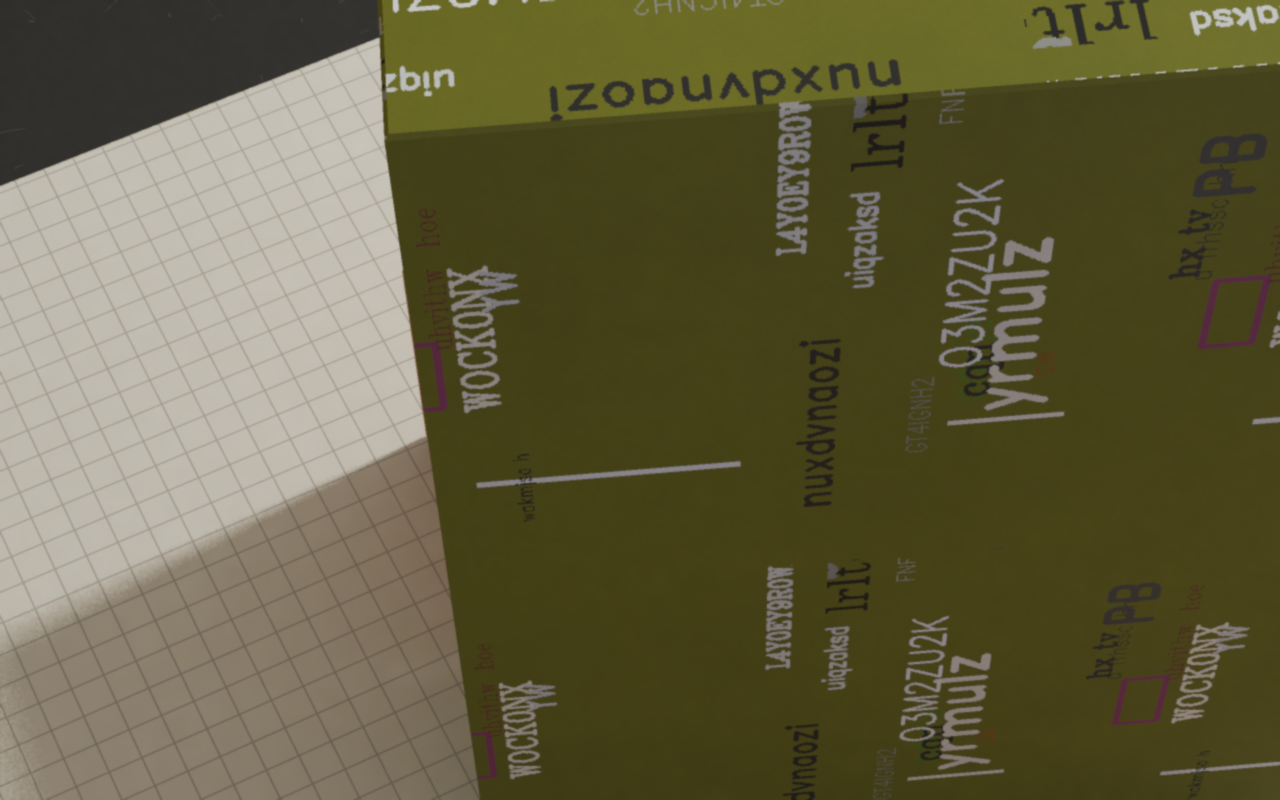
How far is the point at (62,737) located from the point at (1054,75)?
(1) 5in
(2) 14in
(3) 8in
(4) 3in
2

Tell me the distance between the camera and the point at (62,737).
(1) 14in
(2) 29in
2

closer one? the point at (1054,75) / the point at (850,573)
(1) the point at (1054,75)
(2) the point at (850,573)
1

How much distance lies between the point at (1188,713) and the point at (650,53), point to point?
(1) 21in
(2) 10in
2

